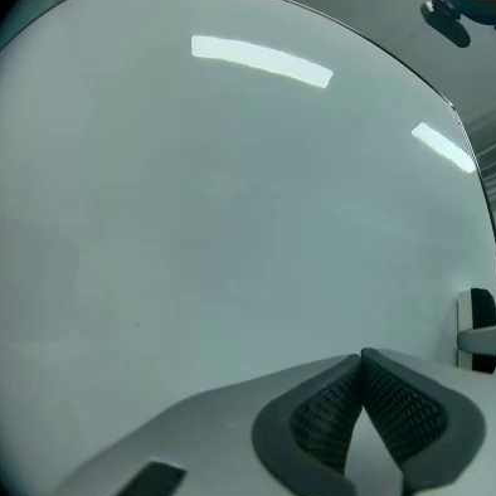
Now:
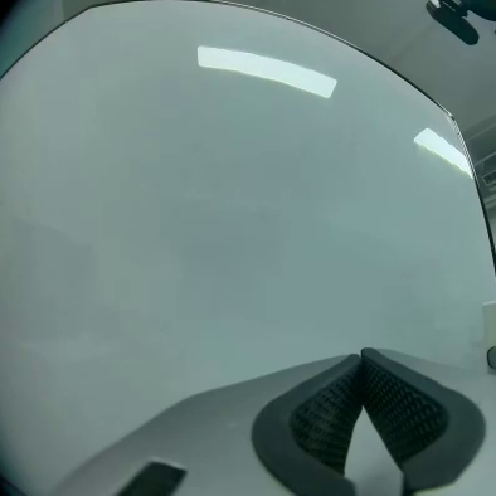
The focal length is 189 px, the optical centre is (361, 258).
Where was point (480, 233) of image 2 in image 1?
[483, 226]
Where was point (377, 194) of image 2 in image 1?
[380, 184]
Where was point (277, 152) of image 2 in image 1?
[275, 139]
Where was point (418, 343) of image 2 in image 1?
[426, 339]
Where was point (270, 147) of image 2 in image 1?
[267, 134]
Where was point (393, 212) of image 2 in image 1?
[397, 203]
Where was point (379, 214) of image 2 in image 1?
[383, 205]
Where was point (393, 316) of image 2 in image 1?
[401, 312]
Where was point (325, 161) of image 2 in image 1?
[326, 149]
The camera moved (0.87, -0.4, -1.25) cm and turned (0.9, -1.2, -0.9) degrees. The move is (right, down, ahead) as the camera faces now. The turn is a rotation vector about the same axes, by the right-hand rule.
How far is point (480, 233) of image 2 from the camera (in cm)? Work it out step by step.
In image 1: (483, 226)
Lens distortion: too large to triangulate
Depth ≈ 36.5 cm
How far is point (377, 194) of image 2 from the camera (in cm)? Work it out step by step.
In image 1: (380, 184)
Lens distortion: small
Corrected for the turn = (380, 184) rotated by (-0.9, 1.2, 0.9) degrees = (385, 188)
Parallax in x = 385 − 377 = 8 px, too small to triangulate
Depth ≈ 22.2 cm
